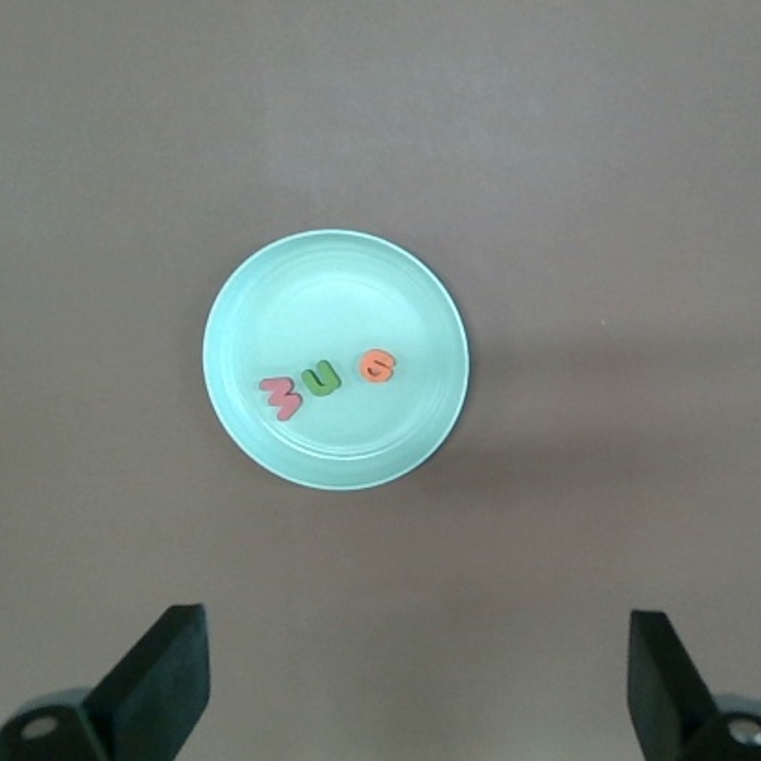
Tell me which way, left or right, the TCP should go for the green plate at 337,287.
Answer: Confirmed: left.
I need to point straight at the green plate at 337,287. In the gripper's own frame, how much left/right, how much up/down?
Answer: The gripper should go 8.8 cm to the left and 7.4 cm up.
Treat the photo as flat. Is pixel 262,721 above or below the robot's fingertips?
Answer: In the photo, pixel 262,721 is below the robot's fingertips.
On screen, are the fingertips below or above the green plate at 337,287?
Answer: The fingertips appear below the green plate at 337,287 in the shot.
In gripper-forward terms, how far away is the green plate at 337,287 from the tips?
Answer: Approx. 39.3 cm.
